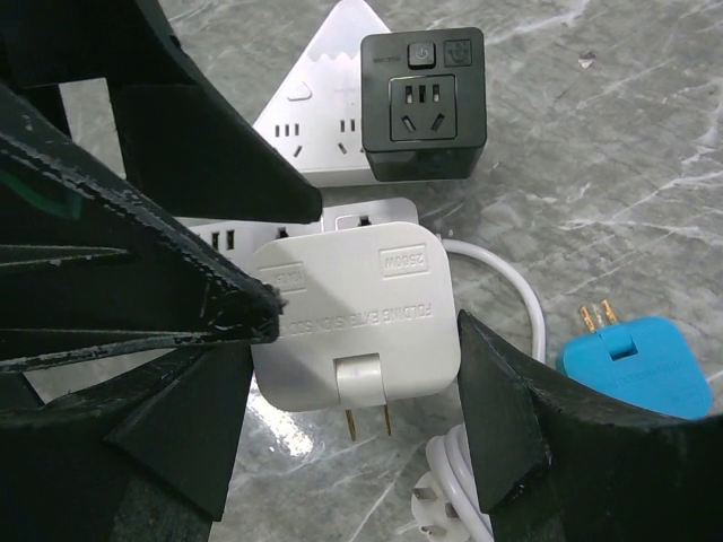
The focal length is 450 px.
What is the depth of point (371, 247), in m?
0.135
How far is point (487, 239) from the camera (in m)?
0.278
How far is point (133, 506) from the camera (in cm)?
7.4
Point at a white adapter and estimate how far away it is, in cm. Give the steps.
Position in the image: (367, 339)
Endpoints: (340, 230), (363, 406)
Size in pixels = sqrt((363 - 340)^2 + (406 - 230)^2) = 177 px
True size ≈ 5.5 cm
Distance from the camera = focal length * true size / size in pixels = 450 * 5.5 / 177 = 14.0 cm
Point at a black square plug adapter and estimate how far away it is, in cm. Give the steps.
Position in the image: (423, 78)
Endpoints: (420, 32), (426, 180)
Size in pixels = sqrt((426 - 420)^2 + (180 - 32)^2) = 148 px
True size ≈ 7.5 cm
Distance from the camera = focal length * true size / size in pixels = 450 * 7.5 / 148 = 22.8 cm
